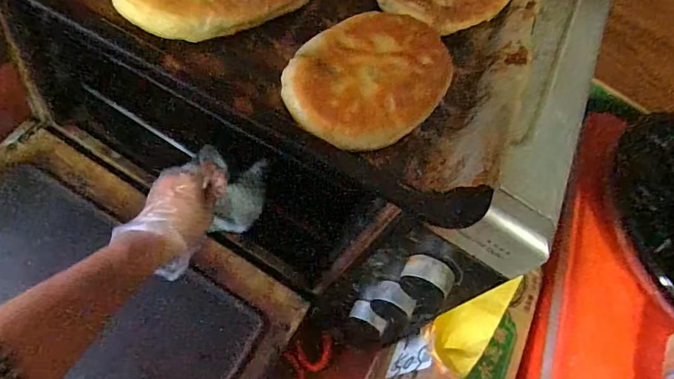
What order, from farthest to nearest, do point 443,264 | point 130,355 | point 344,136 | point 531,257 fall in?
point 130,355, point 443,264, point 531,257, point 344,136

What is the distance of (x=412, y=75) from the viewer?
30.6 cm

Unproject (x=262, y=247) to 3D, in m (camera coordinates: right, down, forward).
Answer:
(-0.098, 0.075, 0.601)

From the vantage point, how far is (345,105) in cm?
27.6

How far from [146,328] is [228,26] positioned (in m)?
0.397

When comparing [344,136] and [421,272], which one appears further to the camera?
[421,272]

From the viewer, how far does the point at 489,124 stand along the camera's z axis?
0.985 feet

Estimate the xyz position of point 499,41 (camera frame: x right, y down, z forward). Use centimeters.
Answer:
(12.6, -11.5, 36.2)

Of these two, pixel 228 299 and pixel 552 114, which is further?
pixel 228 299

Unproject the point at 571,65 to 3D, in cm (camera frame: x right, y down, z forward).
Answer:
(20.4, -10.9, 41.2)

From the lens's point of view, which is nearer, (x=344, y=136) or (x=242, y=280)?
(x=344, y=136)

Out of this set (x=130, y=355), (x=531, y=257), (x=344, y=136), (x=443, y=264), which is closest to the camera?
(x=344, y=136)

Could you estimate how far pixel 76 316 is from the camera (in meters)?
0.360

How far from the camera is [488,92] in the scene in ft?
1.056

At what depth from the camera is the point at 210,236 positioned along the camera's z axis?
58.7cm

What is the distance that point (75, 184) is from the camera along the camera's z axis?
0.573 m

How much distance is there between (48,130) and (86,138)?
0.046 meters

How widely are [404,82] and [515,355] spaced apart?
0.315 metres

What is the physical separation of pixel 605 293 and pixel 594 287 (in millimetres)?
13

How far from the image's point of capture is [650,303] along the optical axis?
486 mm

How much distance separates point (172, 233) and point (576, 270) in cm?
41.7

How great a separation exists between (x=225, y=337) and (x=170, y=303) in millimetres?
78

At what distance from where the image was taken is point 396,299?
0.413 meters
